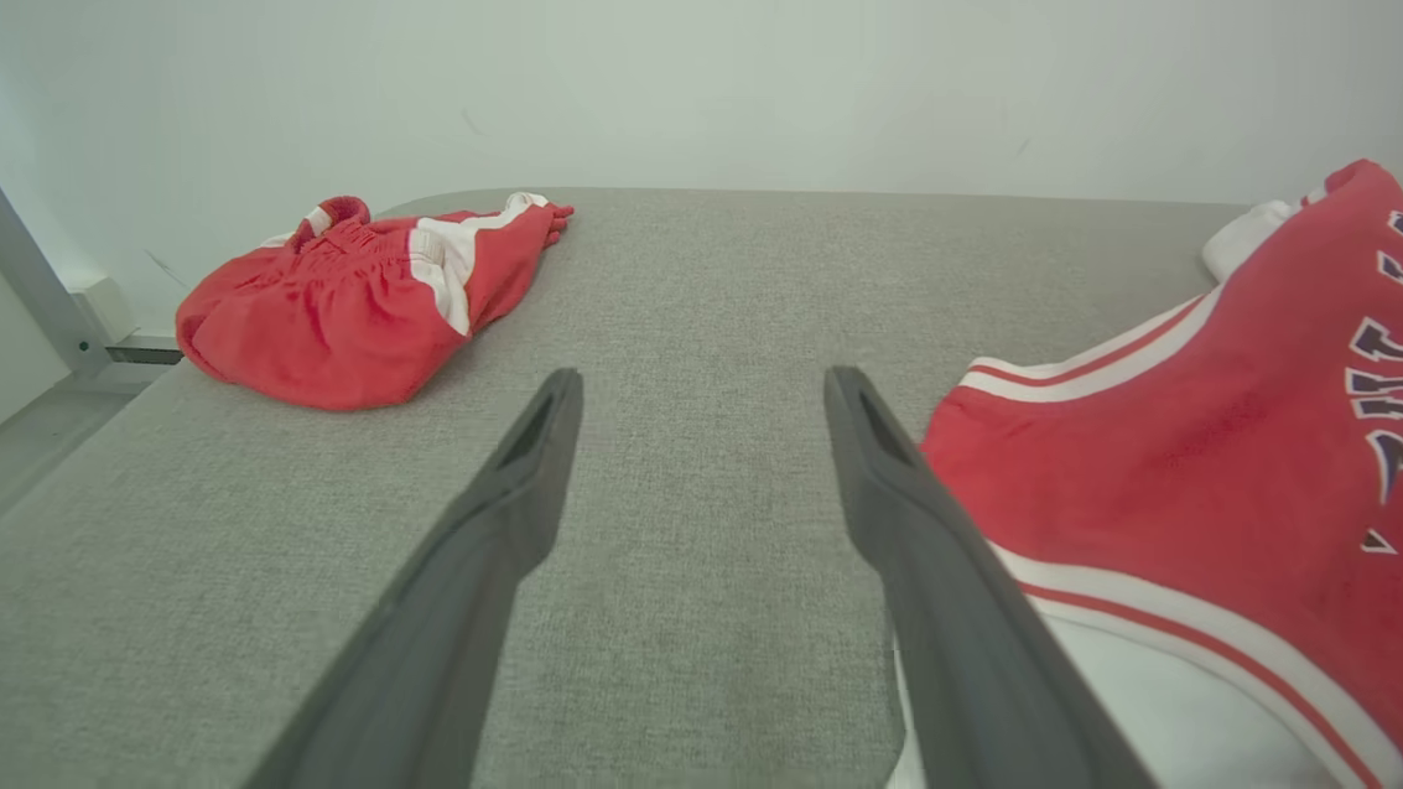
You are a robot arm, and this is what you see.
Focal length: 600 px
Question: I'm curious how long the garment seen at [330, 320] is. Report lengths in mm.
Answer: 185

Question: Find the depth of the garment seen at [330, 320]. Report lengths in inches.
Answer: 10.5

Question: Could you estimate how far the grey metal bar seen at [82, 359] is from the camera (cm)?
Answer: 70.7

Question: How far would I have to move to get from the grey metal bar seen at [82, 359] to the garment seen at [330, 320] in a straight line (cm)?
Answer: 73.8

